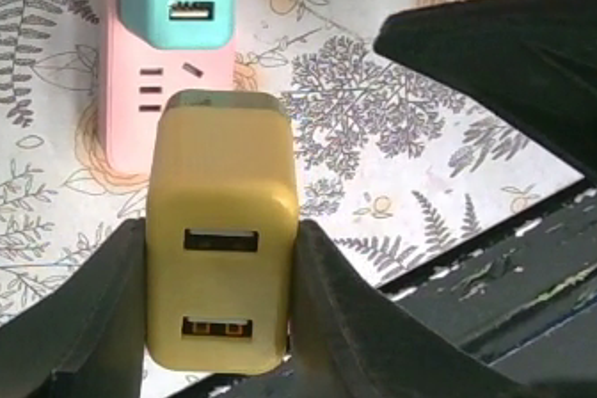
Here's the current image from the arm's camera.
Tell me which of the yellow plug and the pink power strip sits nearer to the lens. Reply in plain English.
Comparing the yellow plug and the pink power strip, the smaller distance from the camera belongs to the yellow plug.
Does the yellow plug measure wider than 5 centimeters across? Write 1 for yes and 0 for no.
0
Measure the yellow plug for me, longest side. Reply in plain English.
The actual length of the yellow plug is close to 5.3 centimeters.
